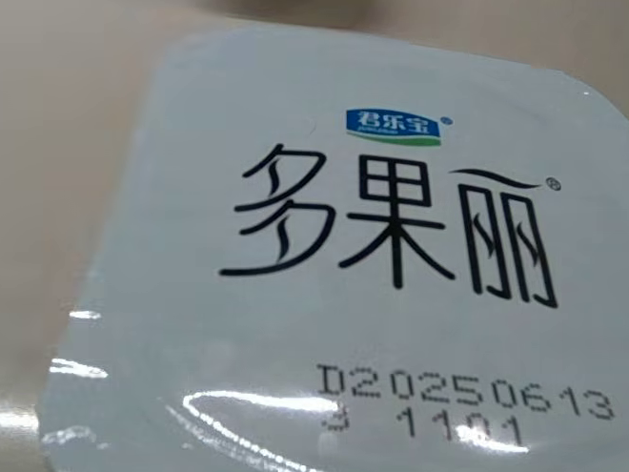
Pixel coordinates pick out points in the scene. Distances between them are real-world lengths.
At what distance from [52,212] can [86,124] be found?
3.4cm

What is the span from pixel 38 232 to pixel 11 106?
5.1cm

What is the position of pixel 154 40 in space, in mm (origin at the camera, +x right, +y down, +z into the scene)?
(-57, -69, 217)

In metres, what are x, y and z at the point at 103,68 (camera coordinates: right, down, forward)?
(-0.072, -0.057, 0.206)

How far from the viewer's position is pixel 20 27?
0.21 metres

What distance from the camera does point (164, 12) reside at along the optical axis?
22.6cm

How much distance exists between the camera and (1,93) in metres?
0.19

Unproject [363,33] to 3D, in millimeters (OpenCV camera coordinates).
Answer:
(18, -76, 234)

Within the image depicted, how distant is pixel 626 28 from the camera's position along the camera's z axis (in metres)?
0.26

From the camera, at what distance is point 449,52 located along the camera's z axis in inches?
8.81

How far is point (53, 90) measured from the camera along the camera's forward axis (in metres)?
0.20

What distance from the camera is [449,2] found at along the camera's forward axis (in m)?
0.25

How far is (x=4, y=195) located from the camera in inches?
6.78

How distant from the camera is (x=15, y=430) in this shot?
5.46 inches
